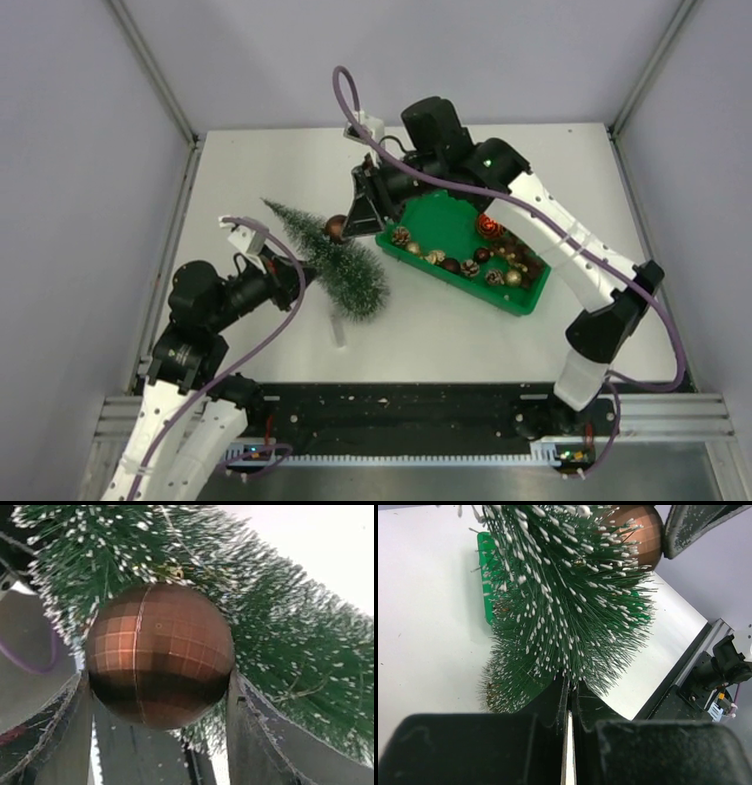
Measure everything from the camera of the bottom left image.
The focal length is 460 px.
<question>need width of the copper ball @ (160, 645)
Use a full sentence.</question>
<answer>A gripper closing on the copper ball @ (160, 645) needs an opening of about 0.045 m.</answer>
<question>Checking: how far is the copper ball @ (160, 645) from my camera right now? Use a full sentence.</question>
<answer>In camera coordinates, the copper ball @ (160, 645) has a depth of 0.131 m.</answer>
